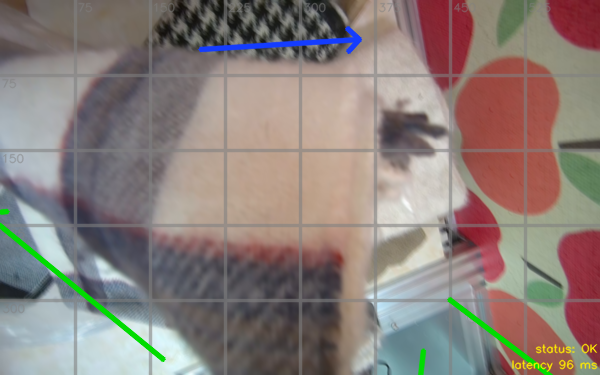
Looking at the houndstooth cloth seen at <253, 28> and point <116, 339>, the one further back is point <116, 339>.
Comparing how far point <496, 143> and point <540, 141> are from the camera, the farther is point <496, 143>.
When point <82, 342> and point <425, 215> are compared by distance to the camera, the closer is point <425, 215>.
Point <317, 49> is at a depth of 24.1 cm.
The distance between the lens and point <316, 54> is 24.1 cm.
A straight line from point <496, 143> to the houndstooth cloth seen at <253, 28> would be 34.0 cm long.
